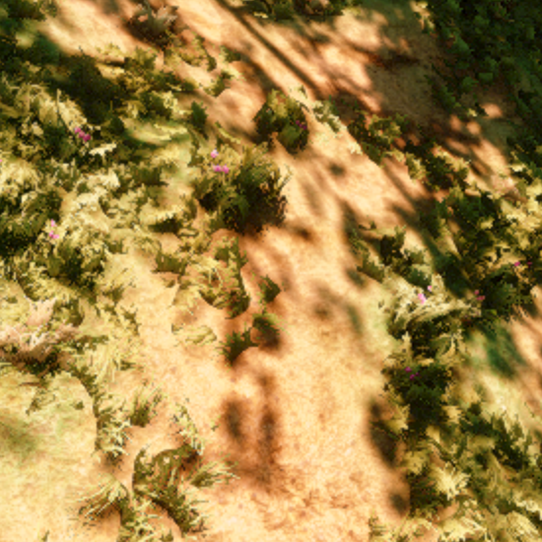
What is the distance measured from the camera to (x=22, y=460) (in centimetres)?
329

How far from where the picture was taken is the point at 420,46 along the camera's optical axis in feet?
25.2

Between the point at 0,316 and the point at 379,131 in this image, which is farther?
the point at 379,131

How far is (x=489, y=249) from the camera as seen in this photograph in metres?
5.69

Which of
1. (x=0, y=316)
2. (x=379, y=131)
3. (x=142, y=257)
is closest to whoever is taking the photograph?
(x=0, y=316)

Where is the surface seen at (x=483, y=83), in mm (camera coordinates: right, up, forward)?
(2684, 2378, 7829)

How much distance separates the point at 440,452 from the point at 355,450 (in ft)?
2.22

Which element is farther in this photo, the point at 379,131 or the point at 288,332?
the point at 379,131

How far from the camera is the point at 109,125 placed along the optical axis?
4700mm

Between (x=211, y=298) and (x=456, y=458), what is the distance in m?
1.97

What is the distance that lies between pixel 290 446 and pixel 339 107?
3.64 meters

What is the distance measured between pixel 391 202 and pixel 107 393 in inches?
127

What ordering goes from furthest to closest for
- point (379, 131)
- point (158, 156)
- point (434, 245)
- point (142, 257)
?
point (379, 131) → point (434, 245) → point (158, 156) → point (142, 257)

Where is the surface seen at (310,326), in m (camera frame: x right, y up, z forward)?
(0.28, -0.38, 4.51)

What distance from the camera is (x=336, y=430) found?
4136 millimetres

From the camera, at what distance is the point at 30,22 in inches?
197

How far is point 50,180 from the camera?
422cm

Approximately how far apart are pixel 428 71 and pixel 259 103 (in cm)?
281

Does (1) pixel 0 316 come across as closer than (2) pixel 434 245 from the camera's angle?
Yes

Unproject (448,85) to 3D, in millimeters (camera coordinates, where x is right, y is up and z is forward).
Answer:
(2100, 2209, 7349)

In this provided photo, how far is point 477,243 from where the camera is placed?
5.79 m

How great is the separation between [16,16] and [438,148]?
4.14m

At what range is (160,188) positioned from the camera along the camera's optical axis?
465 centimetres
